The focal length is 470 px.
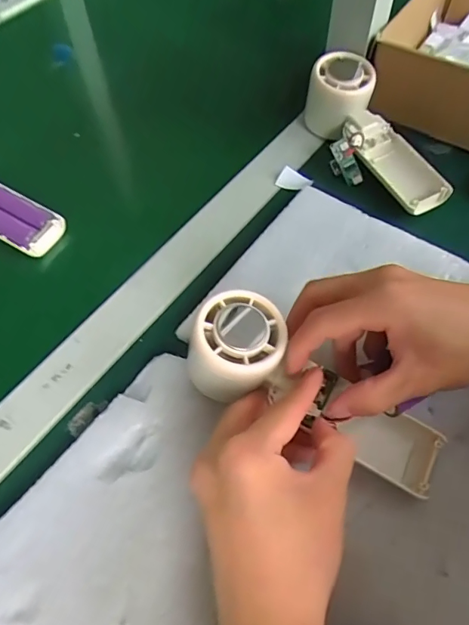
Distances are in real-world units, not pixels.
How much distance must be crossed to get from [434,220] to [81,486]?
34.6cm

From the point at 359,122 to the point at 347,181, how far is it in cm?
5.1

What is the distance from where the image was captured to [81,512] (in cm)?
27.3

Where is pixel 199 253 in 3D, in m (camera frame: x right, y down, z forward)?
(-0.029, -0.049, 0.390)

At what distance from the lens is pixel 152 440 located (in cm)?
29.6

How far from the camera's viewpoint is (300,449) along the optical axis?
0.28 m

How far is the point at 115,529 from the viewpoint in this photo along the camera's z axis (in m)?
0.27

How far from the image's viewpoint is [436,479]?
0.920 ft

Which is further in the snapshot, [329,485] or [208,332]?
[208,332]

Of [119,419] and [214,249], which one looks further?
[214,249]

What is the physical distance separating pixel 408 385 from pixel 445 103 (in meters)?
0.38

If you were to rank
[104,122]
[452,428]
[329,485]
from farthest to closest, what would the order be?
[104,122] > [452,428] > [329,485]

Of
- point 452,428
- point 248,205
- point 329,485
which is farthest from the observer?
point 248,205

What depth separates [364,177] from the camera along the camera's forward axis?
16.16 inches

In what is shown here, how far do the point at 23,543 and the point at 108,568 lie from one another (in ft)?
0.16

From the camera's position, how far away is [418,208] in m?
0.38

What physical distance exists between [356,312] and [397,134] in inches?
9.68

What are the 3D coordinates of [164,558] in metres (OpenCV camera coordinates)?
(-0.039, 0.136, 0.262)

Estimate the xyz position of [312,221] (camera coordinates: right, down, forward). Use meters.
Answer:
(0.063, -0.073, 0.381)

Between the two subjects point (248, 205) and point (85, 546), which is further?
point (248, 205)

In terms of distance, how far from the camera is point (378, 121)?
1.381 ft

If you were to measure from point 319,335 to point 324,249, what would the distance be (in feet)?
0.43

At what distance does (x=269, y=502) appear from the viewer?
8.37 inches
